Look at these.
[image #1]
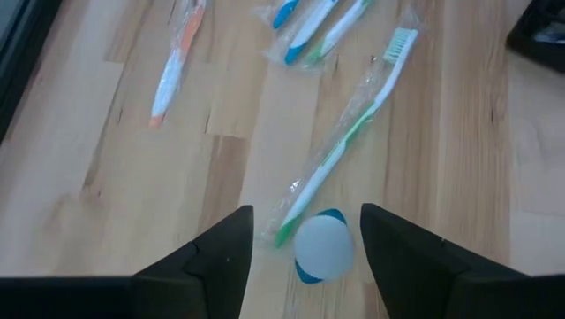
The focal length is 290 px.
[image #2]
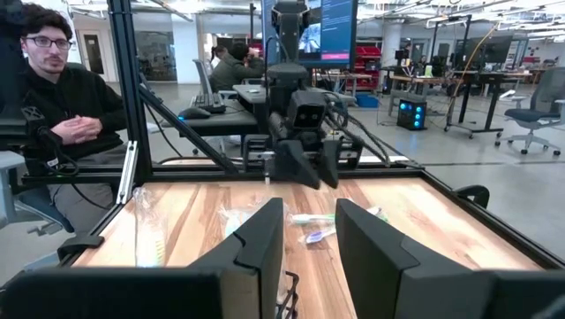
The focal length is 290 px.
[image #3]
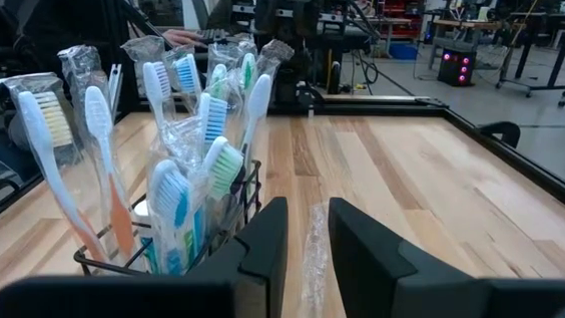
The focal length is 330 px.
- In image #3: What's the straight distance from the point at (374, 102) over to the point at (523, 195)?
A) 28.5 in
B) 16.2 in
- B
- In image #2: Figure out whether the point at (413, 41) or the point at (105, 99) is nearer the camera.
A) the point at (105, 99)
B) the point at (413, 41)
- A
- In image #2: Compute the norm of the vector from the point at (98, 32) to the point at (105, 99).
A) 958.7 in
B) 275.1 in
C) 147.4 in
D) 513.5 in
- C
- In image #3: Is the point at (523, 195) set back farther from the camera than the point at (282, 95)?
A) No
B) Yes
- A
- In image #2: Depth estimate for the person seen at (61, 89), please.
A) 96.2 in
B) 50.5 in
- B
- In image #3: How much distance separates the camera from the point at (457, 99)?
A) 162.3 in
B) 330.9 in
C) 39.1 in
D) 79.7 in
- A
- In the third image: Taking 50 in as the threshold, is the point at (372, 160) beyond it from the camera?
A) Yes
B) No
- B
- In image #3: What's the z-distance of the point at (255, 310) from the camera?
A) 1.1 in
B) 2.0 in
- B
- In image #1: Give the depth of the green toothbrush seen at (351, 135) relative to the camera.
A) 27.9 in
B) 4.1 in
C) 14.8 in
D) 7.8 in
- D
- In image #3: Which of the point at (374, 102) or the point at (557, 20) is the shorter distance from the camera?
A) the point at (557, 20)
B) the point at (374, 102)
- B
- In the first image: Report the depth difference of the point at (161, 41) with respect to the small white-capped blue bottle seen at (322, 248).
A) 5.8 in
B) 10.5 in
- A
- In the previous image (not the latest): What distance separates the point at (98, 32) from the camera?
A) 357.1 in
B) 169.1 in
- B
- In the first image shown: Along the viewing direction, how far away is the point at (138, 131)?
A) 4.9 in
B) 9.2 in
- B
